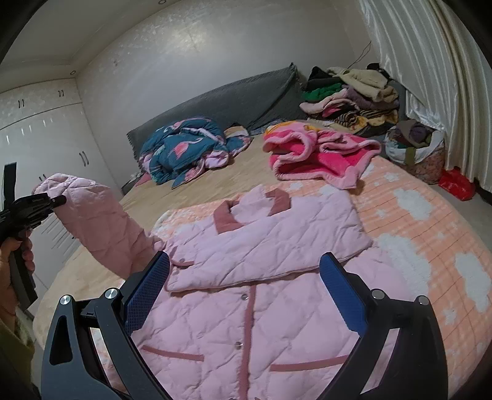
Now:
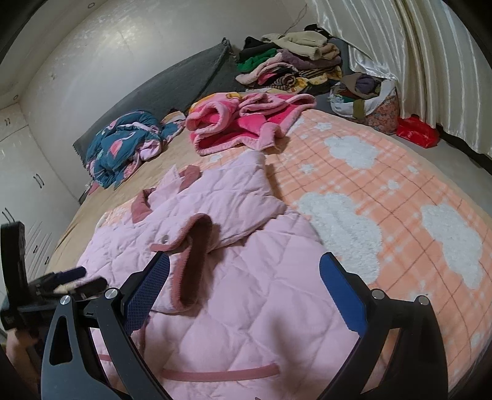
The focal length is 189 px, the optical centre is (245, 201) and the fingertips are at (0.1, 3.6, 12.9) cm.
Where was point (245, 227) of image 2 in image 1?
[347, 254]
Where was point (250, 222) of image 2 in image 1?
[351, 251]
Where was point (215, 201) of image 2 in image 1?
[321, 229]
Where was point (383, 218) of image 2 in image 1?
[432, 258]
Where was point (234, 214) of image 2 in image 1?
[338, 242]
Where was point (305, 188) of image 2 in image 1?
[381, 229]
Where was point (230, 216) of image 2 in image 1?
[336, 244]
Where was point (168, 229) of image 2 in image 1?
[280, 245]
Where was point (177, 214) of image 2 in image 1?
[281, 233]
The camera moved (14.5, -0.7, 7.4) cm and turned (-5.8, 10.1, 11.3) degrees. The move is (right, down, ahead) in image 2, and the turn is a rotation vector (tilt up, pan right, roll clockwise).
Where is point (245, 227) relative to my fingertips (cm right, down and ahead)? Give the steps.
Match in image 1: (347, 254)
Lens distortion: too large to triangulate
Estimated depth ≈ 26.4 cm
Right of the camera = (x - centre x) * depth / focal length = (245 - 245) * 26.4 / 189 = 0.0 cm
Down from the camera = (y - centre y) * depth / focal length = (227 - 201) * 26.4 / 189 = 3.6 cm
Offset = (right, down, depth) - fingertips = (0.0, 3.6, 26.4) - (0.1, 3.6, 12.9) = (-0.1, 0.0, 13.5) cm
Between the fingers? no
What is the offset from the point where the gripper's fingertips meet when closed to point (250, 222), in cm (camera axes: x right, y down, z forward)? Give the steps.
Match in image 1: (351, 251)
Lens distortion: too large to triangulate
Estimated depth ≈ 26.7 cm
Right of the camera = (x - centre x) * depth / focal length = (250 - 245) * 26.7 / 189 = 0.7 cm
Down from the camera = (y - centre y) * depth / focal length = (222 - 201) * 26.7 / 189 = 3.0 cm
Offset = (right, down, depth) - fingertips = (0.7, 3.0, 26.7) - (0.1, 3.6, 12.9) = (0.6, -0.6, 13.8) cm
Between the fingers? no
